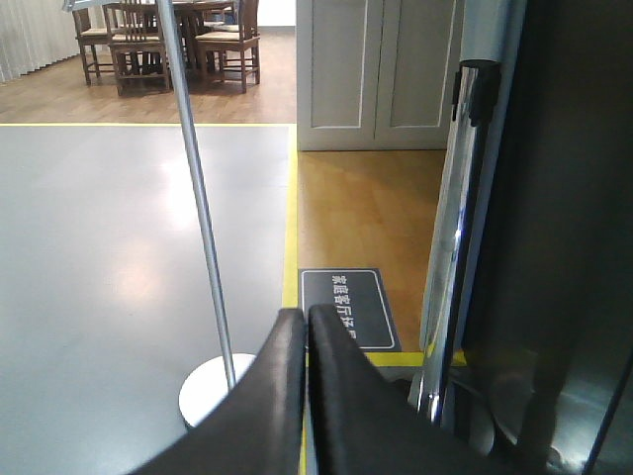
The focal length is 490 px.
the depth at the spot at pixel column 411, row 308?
About 1634 millimetres
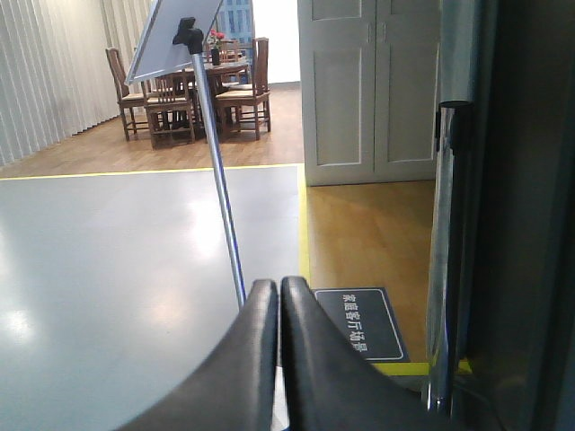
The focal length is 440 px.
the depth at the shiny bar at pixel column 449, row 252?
About 1003 millimetres
